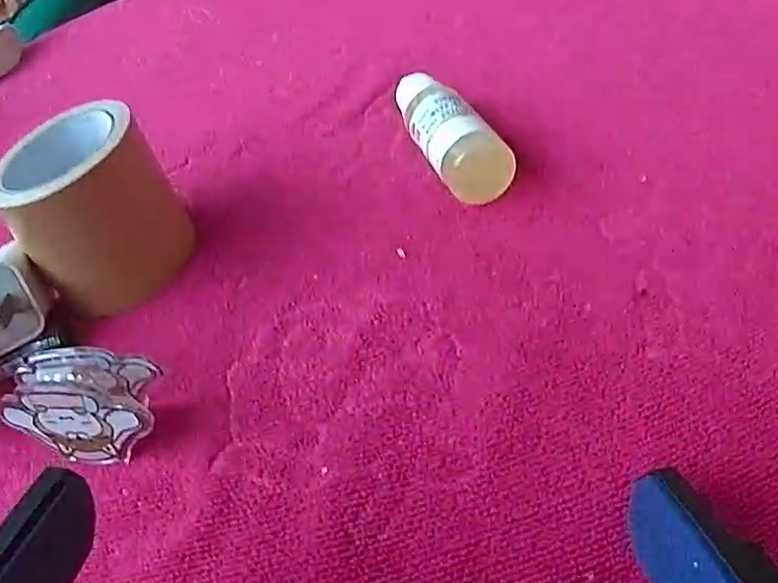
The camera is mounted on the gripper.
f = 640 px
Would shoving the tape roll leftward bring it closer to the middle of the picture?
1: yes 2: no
2
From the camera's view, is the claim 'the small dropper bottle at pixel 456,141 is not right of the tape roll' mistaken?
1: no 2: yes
2
